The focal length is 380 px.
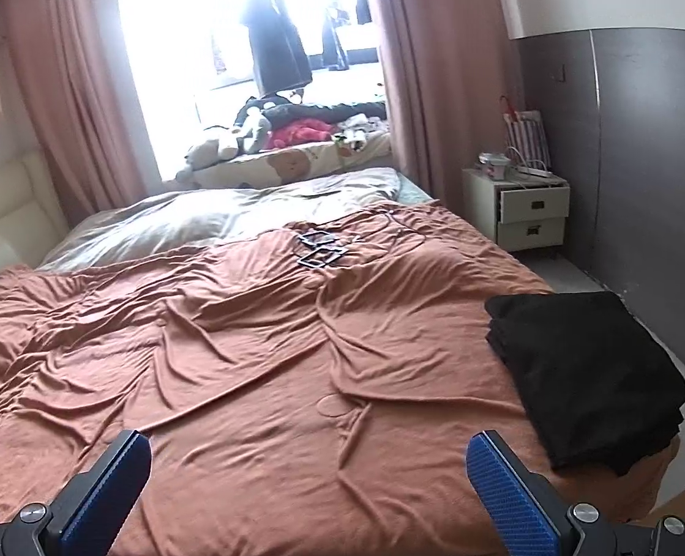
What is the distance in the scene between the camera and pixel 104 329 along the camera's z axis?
589mm

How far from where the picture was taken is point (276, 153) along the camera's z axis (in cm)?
137.5

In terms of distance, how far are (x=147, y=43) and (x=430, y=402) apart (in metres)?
1.714

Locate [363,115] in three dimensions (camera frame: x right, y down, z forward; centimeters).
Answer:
(9.6, -68.2, 150.3)

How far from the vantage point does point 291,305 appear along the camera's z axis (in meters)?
0.576

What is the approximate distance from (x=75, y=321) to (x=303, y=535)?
644 mm

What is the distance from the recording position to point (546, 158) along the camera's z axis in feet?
4.188

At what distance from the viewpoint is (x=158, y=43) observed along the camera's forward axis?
4.315 ft

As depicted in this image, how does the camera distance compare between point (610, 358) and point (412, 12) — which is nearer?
point (610, 358)

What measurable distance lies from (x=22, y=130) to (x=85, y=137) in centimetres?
28.4

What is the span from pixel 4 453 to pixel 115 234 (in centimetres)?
78.1

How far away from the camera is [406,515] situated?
0.257 meters

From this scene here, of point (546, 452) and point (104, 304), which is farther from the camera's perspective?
point (104, 304)

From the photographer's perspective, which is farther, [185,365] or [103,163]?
[103,163]

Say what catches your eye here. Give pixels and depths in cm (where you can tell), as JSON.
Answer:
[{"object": "bright window", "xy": [175, 24]}, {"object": "wrinkled rust-orange cover", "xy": [251, 377], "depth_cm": 44.1}, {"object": "pale grey-beige blanket", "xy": [220, 210], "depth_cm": 102.4}]

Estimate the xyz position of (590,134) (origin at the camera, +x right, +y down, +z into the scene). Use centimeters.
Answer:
(80.1, -48.5, 98.6)

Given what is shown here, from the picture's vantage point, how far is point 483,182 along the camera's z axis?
123.4 cm

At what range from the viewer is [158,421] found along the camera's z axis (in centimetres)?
37.4
